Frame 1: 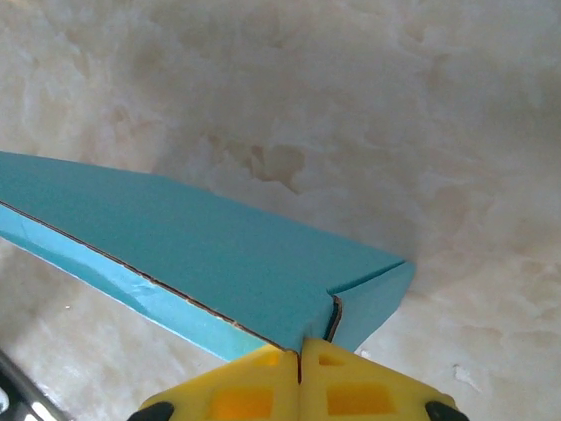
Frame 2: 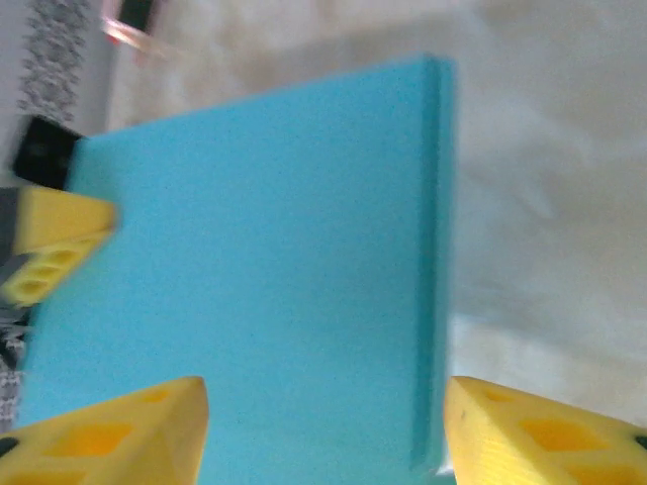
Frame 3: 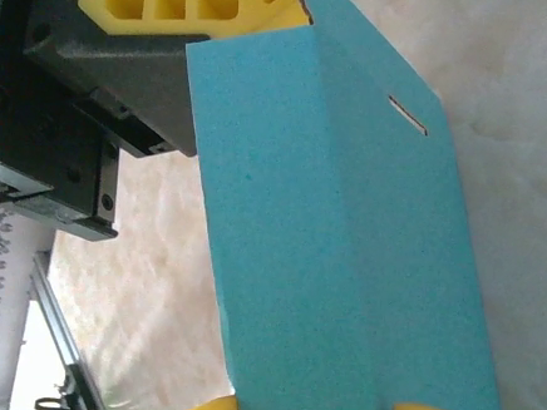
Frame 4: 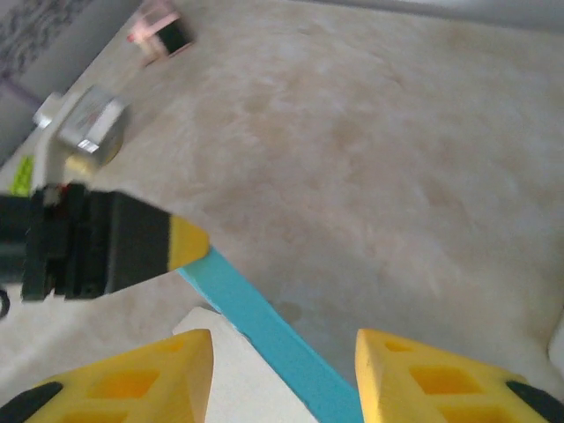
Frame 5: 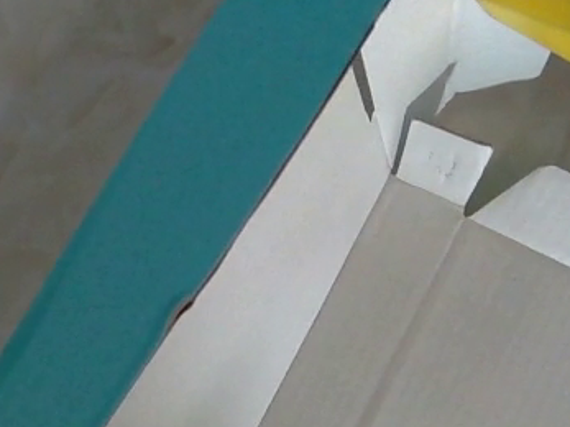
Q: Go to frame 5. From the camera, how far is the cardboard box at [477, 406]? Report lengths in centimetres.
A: 20.6 centimeters
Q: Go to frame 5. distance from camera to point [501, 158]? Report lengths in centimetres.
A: 22.4 centimeters
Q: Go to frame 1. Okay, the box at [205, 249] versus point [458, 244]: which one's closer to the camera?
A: the box at [205, 249]
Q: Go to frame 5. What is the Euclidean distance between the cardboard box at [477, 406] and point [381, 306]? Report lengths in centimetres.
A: 4.2 centimeters
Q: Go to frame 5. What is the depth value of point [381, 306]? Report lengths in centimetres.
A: 21.4 centimeters
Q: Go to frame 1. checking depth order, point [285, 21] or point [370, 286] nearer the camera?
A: point [370, 286]
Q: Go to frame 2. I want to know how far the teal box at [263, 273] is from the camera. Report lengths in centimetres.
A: 14.5 centimeters
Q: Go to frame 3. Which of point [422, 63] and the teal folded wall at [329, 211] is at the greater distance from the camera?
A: point [422, 63]
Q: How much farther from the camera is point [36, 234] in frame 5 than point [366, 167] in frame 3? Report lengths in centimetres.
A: 11.8 centimeters
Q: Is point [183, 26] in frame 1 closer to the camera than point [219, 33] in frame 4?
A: yes
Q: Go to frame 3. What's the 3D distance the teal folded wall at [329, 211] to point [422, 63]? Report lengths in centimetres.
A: 16.5 centimeters
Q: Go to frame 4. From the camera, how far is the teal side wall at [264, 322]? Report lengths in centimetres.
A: 21.1 centimeters
